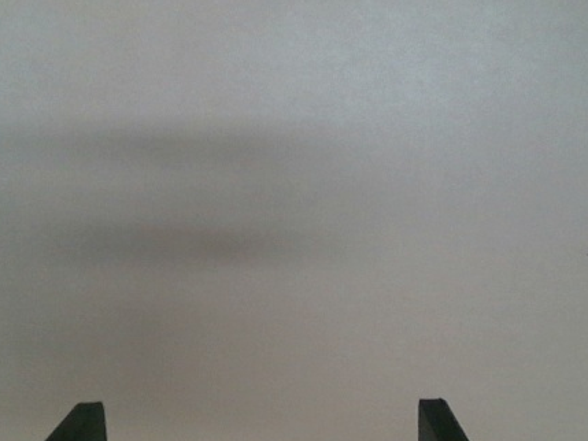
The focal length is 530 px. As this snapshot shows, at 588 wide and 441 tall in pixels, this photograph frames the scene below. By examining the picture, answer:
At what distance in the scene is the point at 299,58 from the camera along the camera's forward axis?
50.8cm

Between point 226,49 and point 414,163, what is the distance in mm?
215

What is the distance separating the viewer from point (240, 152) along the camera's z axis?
53.1 cm

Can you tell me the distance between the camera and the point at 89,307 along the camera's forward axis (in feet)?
1.883

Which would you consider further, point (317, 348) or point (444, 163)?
point (317, 348)

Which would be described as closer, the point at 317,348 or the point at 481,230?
the point at 481,230

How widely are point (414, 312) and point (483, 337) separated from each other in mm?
80

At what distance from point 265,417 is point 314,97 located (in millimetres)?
355

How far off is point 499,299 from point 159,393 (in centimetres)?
38.6

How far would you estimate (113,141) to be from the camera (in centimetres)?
53.2

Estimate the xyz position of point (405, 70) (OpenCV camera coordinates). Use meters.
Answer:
(0.107, -0.145, 0.508)

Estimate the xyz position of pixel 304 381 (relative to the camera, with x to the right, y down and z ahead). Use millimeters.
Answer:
(12, 178, 587)

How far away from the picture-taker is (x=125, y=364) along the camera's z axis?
0.589 metres

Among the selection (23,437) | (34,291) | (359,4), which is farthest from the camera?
(23,437)

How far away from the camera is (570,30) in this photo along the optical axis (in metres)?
0.495

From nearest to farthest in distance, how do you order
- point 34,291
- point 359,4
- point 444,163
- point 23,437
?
1. point 359,4
2. point 444,163
3. point 34,291
4. point 23,437

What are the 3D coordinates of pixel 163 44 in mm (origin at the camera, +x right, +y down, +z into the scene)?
(-125, -170, 509)

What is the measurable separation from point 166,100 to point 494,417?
49.1 centimetres

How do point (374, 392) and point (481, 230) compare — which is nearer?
point (481, 230)

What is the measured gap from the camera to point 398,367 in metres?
0.580

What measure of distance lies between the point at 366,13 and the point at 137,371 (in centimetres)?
44.7

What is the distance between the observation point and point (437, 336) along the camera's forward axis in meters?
0.570

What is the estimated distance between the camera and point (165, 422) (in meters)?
0.604
